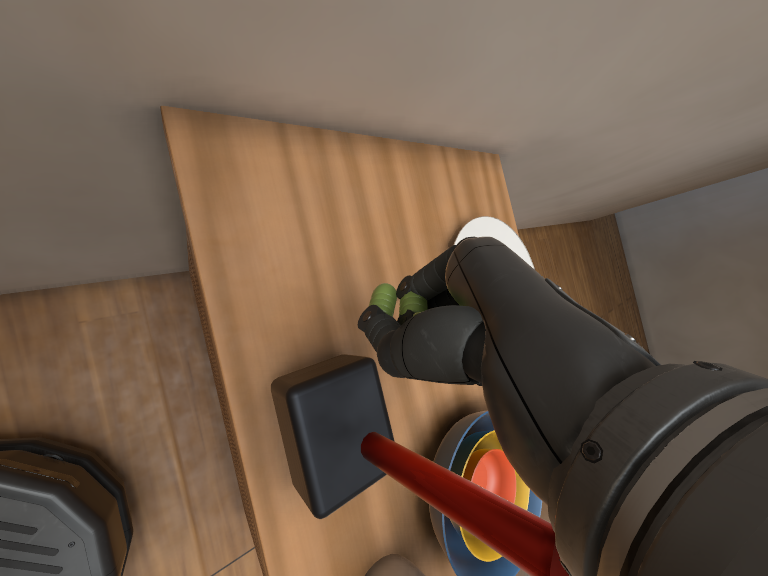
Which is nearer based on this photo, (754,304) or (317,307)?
(317,307)

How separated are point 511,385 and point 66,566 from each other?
2.774ft

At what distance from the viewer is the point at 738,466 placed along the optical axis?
0.041m

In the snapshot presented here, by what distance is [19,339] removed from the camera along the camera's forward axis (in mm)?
656

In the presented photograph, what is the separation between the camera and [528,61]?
29.6 cm

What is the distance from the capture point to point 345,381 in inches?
8.95

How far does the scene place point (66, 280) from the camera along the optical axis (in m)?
0.662

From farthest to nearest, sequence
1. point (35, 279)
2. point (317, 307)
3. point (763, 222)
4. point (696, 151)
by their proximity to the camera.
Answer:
point (763, 222) > point (696, 151) > point (35, 279) > point (317, 307)

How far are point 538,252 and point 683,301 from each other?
1943 mm

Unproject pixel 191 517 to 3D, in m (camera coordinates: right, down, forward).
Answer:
(-0.527, 0.629, 0.778)

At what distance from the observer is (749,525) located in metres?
0.037

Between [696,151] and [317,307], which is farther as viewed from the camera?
[696,151]

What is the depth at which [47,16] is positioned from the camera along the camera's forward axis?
0.533 ft

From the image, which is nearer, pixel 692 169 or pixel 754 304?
pixel 692 169

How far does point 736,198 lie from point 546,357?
3761 millimetres

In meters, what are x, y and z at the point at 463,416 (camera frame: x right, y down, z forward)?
(0.107, 0.173, 0.383)

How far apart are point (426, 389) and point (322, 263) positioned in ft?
0.657

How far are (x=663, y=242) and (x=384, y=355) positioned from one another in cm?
380.9

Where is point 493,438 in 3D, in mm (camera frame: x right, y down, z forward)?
(142, 195, 369)

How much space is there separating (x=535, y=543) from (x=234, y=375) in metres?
0.232

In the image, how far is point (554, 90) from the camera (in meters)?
0.361

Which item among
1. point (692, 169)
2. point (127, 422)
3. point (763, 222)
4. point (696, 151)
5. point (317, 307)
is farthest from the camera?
point (763, 222)

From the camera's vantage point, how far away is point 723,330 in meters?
2.552
